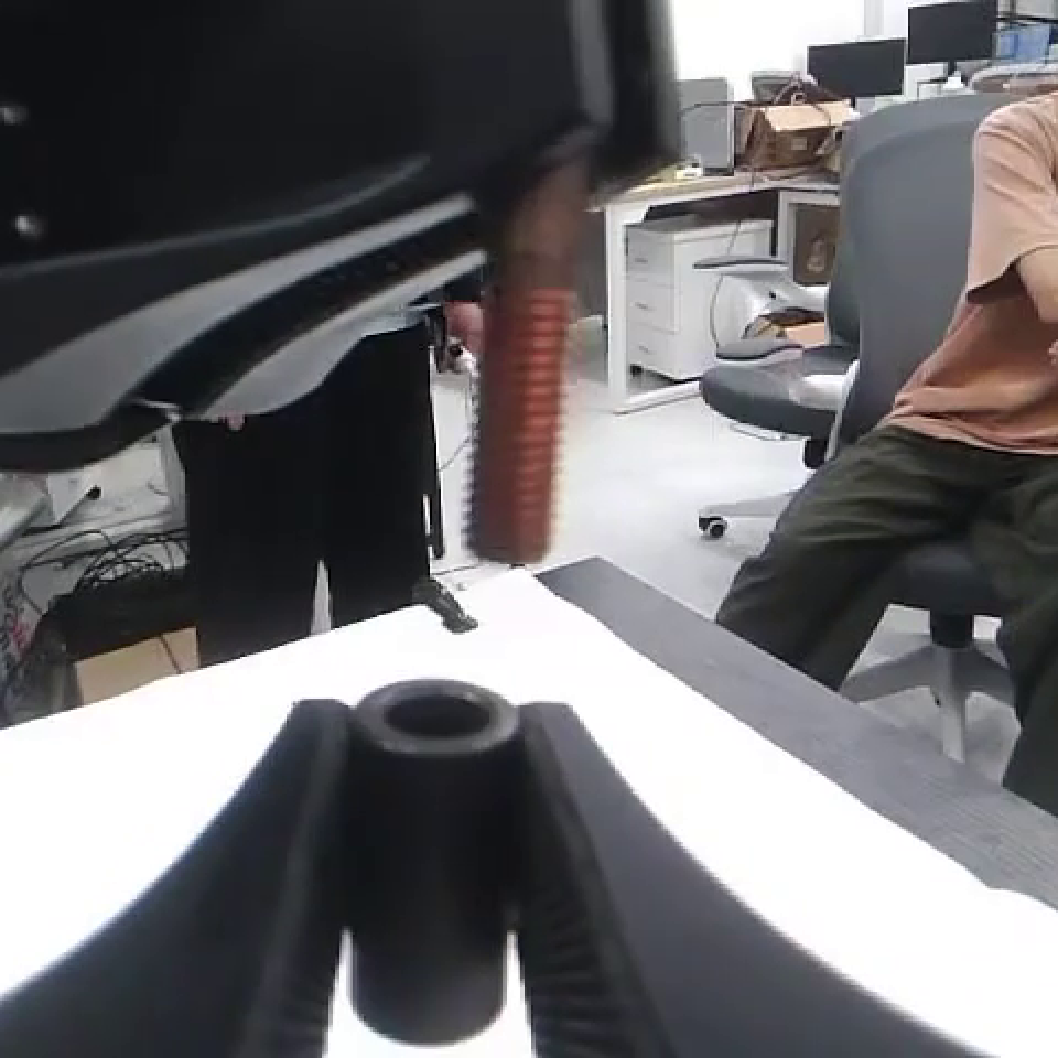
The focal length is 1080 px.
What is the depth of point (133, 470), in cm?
324.3
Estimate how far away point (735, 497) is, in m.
2.746
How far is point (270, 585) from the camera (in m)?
1.322
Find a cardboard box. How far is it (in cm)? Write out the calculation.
Pixel: (776, 137)
Endpoints: (795, 104), (798, 165)
Size in the image = √((798 − 795)² + (165 − 104)²) = 61 px
Actual size ≈ 18.7 cm
Distance from the camera = focal length × actual size ÷ size in the image = 1080 × 18.7 ÷ 61 = 331.1 cm
